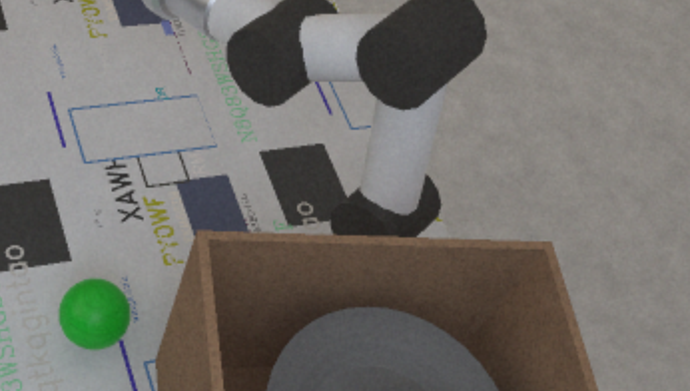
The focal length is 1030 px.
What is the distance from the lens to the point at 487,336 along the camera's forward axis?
37.80 inches

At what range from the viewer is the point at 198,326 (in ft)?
2.503

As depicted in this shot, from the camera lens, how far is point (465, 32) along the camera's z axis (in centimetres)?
81.3

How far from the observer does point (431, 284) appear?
2.932ft

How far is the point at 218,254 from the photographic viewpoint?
2.627ft

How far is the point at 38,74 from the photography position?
1112mm
